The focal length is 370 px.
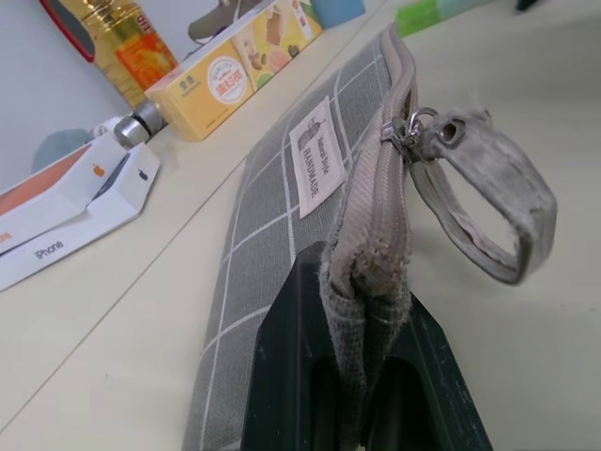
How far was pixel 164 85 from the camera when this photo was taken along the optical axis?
36.5 cm

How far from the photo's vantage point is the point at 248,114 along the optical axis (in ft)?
1.227

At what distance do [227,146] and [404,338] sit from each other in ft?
0.994

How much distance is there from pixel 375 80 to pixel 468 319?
0.281ft

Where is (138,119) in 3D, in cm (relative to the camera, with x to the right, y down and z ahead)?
(-20.6, -13.6, 46.9)

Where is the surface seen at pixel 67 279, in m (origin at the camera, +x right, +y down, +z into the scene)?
(-0.191, 0.043, 0.301)

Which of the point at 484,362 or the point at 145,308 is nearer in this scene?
the point at 484,362

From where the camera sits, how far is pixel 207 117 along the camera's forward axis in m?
0.382

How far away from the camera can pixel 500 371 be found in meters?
0.095

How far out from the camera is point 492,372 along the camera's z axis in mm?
96

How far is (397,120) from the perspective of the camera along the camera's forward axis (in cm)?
8.1

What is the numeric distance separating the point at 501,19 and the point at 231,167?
0.722 feet

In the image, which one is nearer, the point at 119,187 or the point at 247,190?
the point at 247,190

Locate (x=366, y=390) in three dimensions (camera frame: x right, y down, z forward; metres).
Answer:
(0.011, 0.028, 0.063)

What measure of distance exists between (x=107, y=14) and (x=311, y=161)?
49.2 cm

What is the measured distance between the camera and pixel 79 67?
56.6cm

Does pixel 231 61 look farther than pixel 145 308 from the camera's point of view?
Yes

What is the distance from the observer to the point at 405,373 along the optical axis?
6.0 cm

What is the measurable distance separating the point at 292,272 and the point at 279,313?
0.012 meters

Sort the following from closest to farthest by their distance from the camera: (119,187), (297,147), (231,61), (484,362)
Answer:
(484,362), (297,147), (119,187), (231,61)

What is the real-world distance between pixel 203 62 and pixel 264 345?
36.6 centimetres

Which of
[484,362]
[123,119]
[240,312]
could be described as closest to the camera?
[484,362]

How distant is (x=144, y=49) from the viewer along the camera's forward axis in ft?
1.666
